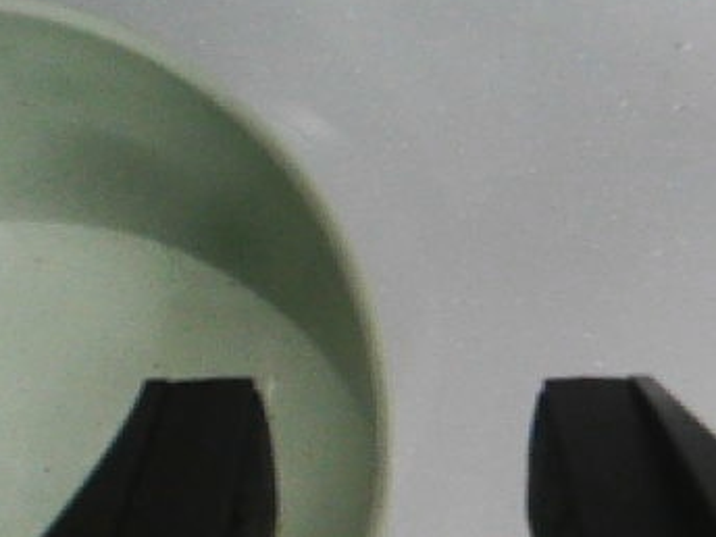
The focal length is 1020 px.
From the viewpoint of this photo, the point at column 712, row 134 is 200 mm away.
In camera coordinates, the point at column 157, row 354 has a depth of 201 mm.
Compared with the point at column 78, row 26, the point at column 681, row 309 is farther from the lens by 54 mm.
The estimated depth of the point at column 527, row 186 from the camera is 205 mm.
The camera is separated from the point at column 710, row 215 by 201 mm.
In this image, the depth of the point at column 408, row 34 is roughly 205 mm.
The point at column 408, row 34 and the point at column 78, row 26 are 76 mm apart.
